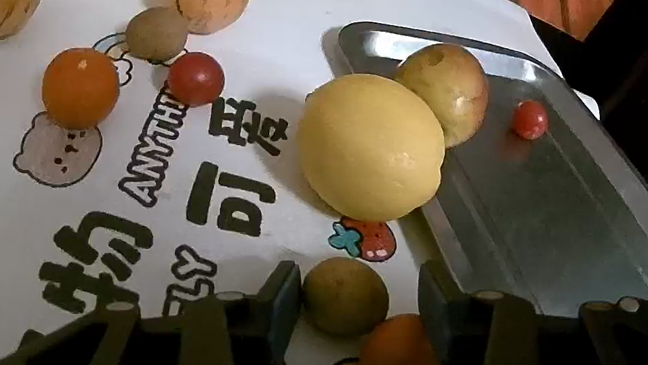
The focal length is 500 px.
I need the width of the tiny red cherry tomato at [197, 81]. In inches, please. Leave out the unit. 1.0
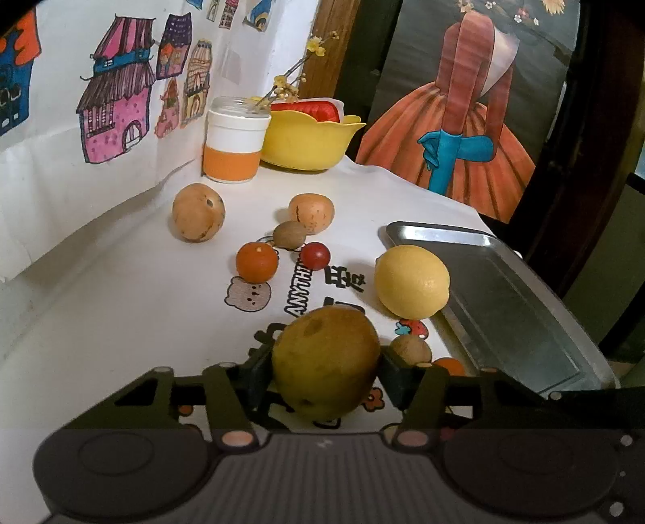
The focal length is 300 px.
I need the width of the red tomato at [314, 255]. In inches, please. Leave out the unit. 1.0
